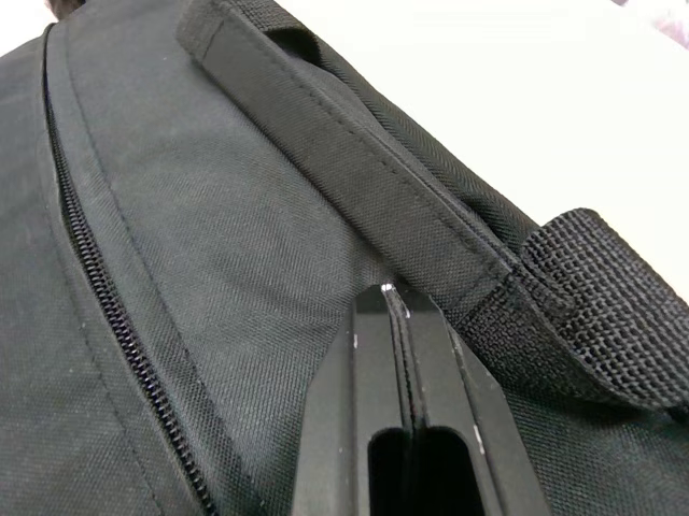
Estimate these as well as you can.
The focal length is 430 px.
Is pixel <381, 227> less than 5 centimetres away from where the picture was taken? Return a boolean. false
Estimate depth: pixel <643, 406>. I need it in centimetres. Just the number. 7.5
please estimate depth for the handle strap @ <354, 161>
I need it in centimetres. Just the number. 10.8
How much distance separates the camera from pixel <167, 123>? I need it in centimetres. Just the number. 13.7
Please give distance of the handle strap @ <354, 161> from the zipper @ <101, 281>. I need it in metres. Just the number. 0.070
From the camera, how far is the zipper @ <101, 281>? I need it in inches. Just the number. 4.1
